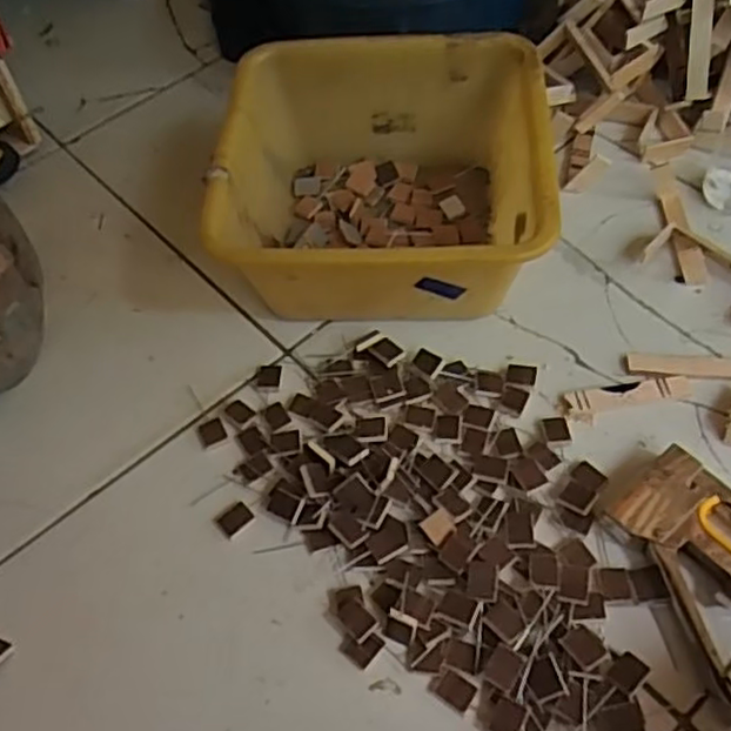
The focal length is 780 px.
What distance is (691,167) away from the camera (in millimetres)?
727

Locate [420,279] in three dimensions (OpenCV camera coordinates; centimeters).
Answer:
(4.3, -6.8, 61.1)

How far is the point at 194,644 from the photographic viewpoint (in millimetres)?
530

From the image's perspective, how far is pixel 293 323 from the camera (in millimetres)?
676

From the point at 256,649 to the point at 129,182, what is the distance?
0.496 m

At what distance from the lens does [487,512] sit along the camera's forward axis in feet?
1.835

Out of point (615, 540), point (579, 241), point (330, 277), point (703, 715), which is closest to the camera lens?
point (703, 715)

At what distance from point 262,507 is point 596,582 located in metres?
0.241

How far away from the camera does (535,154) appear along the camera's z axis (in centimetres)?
60.2

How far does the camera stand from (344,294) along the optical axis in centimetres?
62.8

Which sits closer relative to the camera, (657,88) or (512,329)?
(512,329)

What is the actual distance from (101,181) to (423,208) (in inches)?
13.16

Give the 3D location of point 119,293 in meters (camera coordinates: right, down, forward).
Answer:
(-0.223, -0.065, 0.706)

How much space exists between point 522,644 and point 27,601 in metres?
0.343

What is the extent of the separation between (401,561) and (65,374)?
12.85 inches

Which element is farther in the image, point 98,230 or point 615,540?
point 98,230

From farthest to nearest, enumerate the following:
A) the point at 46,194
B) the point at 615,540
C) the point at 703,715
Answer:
the point at 46,194
the point at 615,540
the point at 703,715

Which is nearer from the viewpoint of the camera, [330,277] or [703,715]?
[703,715]

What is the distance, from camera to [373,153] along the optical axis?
0.770 m

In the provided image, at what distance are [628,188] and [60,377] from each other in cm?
54.3

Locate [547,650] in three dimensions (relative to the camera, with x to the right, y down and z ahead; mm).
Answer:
(116, 182, 499)

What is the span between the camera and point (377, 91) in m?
0.743

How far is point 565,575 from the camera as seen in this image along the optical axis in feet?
1.732
